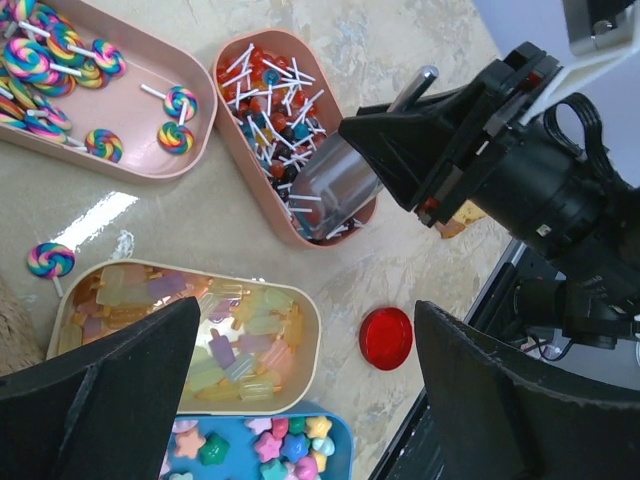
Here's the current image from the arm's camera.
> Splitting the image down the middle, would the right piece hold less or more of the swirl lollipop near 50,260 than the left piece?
less
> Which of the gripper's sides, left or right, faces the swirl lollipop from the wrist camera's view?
left
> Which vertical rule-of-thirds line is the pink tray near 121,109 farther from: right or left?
right
